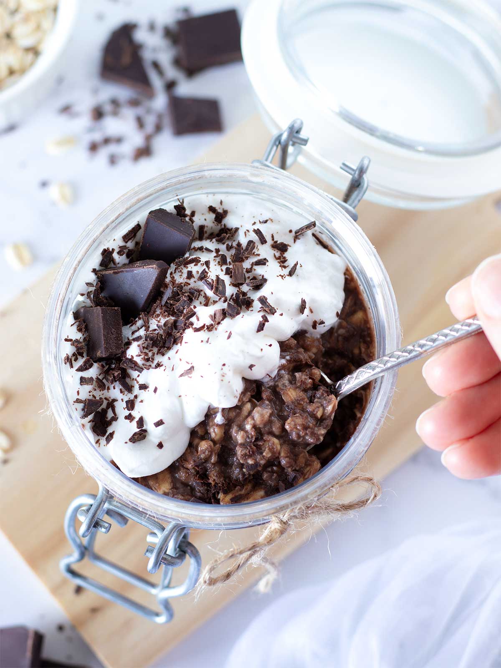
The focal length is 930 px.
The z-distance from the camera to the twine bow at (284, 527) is 0.248 metres.
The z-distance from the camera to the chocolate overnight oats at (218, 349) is 0.248 metres.
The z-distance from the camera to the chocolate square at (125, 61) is 0.365 metres.
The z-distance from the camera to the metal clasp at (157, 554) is 0.256 metres.
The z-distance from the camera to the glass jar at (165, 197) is 0.277 metres.
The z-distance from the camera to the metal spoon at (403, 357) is 0.250 metres.
